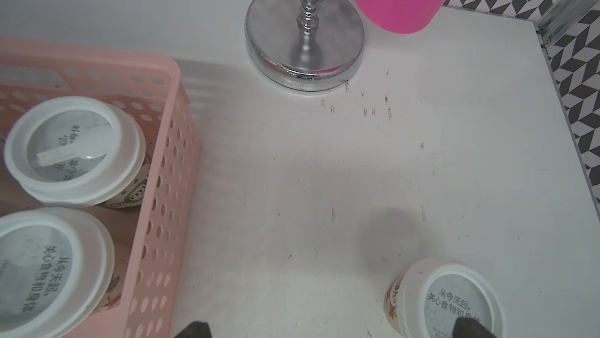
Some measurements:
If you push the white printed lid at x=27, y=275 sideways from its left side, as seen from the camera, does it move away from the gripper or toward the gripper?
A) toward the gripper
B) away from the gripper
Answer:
A
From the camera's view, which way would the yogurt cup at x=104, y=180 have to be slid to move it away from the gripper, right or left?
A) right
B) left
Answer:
B
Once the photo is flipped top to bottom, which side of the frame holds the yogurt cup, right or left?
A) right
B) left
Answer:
B
